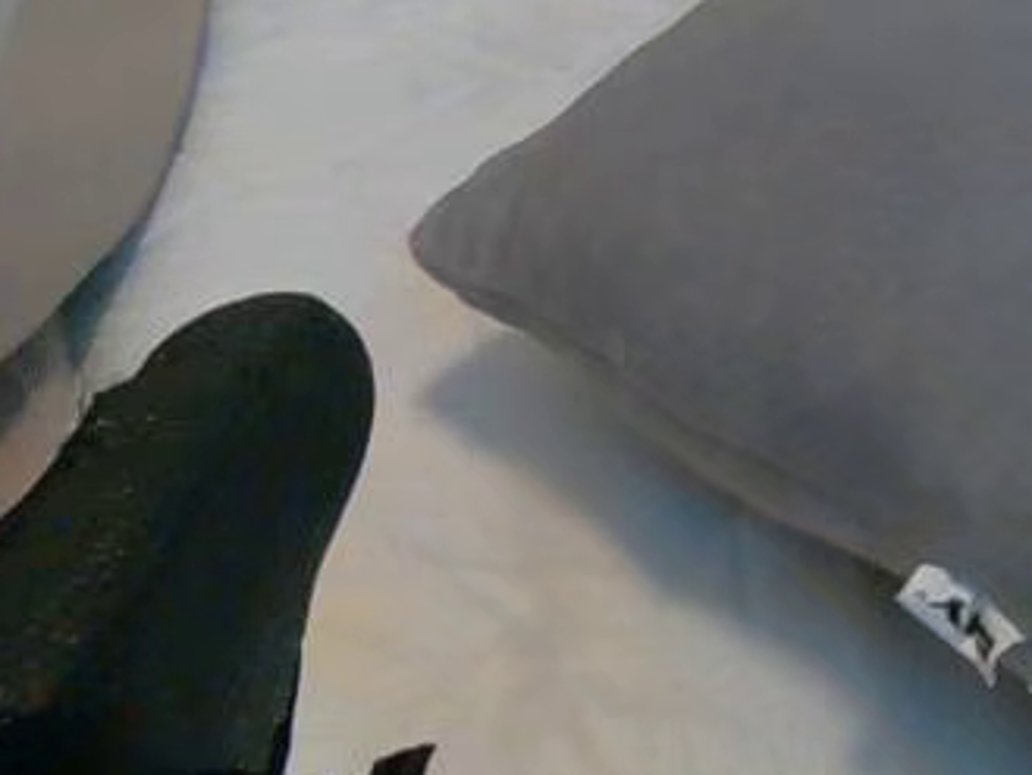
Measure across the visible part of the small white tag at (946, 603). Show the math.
Real size ≈ 2.2 cm
Edge pixels: (913, 573), (1003, 655)
Apparent size = √((1003 − 913)² + (655 − 573)²) = 122 px
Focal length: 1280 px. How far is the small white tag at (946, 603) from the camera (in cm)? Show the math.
Depth = focal length × real size ÷ apparent size = 1280 × 2.2 ÷ 122 = 23.1 cm
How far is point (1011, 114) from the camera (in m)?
0.266
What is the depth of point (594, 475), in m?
0.353
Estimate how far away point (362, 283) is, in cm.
41.1
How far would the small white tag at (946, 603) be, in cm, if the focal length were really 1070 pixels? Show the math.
Depth = focal length × real size ÷ apparent size = 1070 × 2.2 ÷ 122 = 19.3 cm
